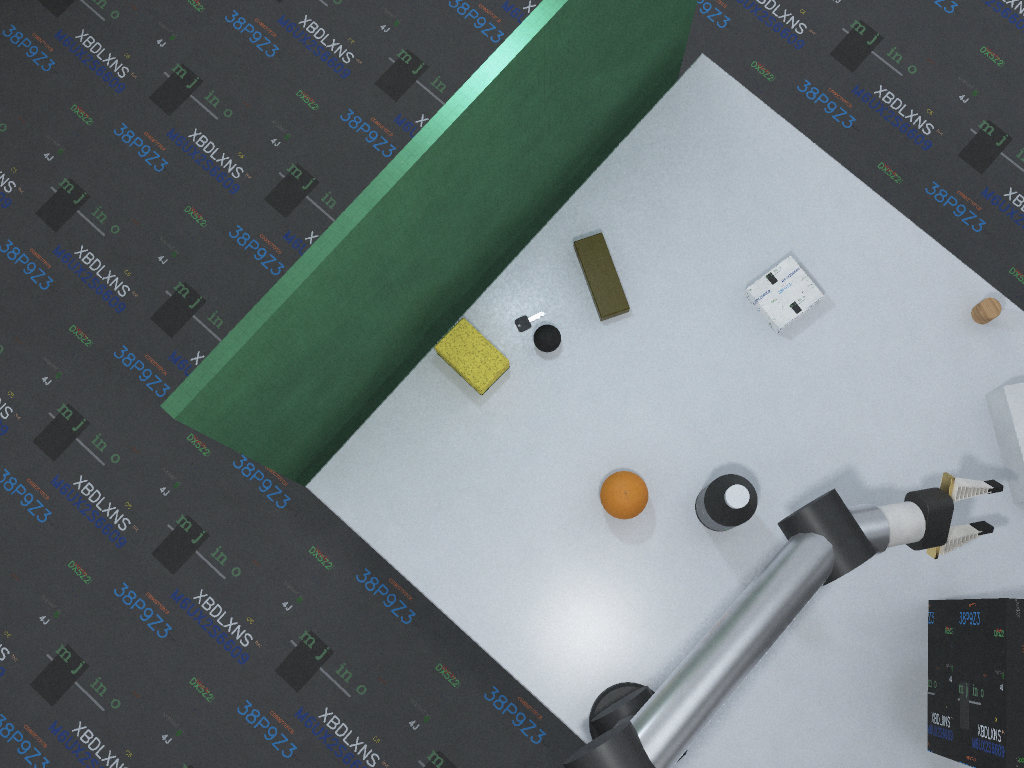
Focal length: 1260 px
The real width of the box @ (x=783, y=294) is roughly 0.09 metres.
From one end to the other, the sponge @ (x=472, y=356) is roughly 0.10 metres.
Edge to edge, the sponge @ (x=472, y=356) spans 0.06 metres.
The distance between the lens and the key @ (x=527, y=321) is 1.83 metres.
